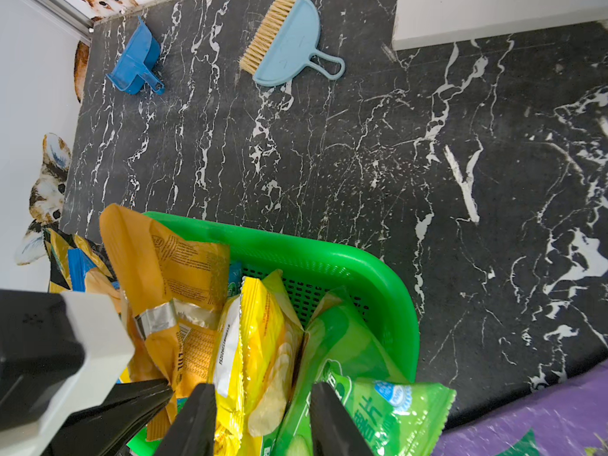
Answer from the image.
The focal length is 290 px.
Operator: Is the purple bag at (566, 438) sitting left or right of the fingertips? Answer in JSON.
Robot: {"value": "right"}
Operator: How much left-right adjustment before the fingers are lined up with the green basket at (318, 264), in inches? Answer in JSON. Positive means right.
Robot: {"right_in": 2.0}
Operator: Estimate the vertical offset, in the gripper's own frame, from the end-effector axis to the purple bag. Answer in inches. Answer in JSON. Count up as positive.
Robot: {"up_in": -6.1}
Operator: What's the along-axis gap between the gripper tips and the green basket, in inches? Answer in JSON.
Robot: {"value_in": 7.3}
